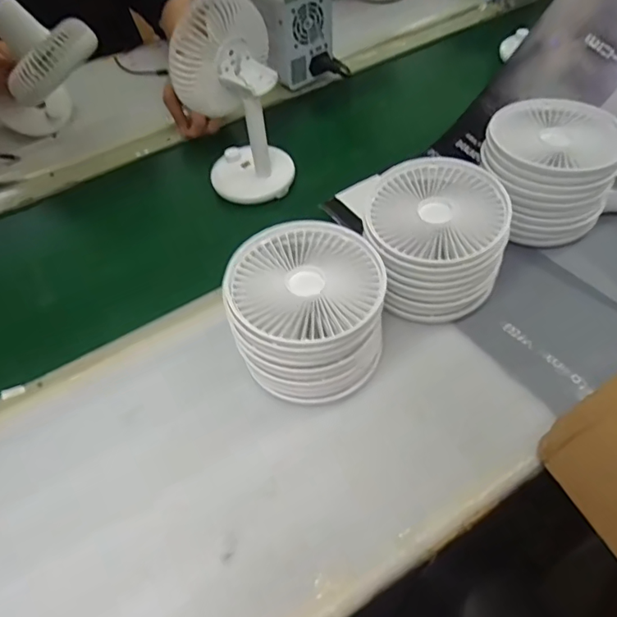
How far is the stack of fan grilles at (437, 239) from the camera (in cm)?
52.6
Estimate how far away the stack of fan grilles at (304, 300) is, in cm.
47.6
